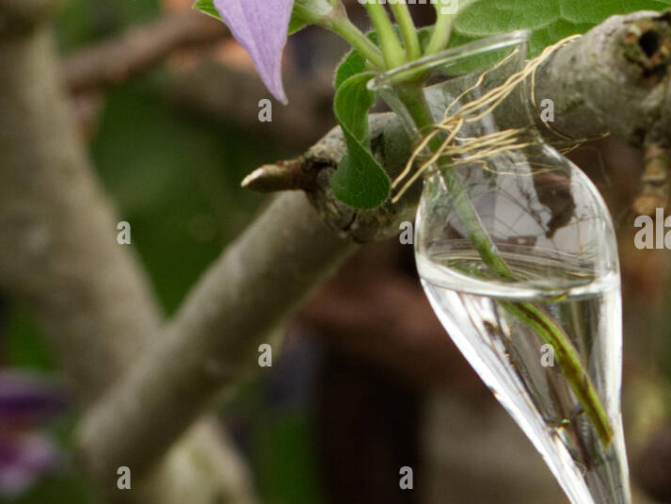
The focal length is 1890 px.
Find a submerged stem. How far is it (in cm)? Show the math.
Location: (504, 271)
Edges: (399, 90), (612, 439)
Size in the image = √((612 - 399)² + (439 - 90)²) = 409 px
Actual size ≈ 7.8 cm
Depth = focal length × actual size / size in the image = 1890 × 7.8 / 409 = 36.0 cm
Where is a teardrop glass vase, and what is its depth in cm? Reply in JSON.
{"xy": [523, 273], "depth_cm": 36.0}
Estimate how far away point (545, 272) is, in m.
0.36
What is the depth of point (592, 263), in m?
0.36
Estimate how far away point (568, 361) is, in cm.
36.1
